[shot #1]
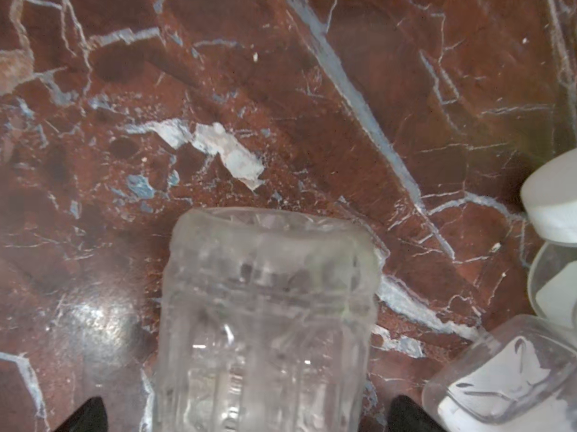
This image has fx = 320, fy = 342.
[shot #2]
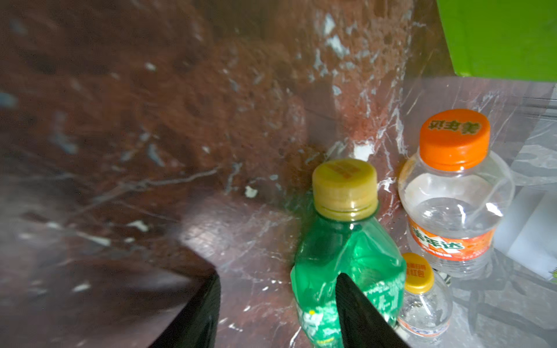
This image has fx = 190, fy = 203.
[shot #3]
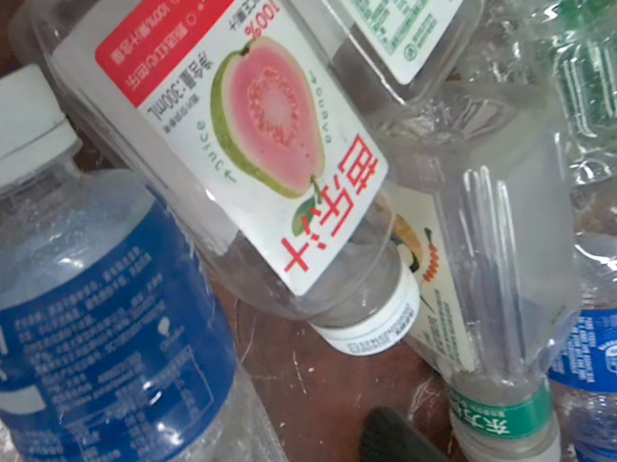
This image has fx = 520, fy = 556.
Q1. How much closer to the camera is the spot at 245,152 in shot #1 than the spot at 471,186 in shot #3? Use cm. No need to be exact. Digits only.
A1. 6

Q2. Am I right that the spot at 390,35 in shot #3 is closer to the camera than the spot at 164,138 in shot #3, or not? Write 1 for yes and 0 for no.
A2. 0

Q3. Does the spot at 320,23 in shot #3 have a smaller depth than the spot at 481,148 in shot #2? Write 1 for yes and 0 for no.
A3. 0

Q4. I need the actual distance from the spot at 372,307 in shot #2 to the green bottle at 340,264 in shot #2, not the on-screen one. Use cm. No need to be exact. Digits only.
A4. 3

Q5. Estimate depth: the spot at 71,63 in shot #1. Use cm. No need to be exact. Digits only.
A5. 11

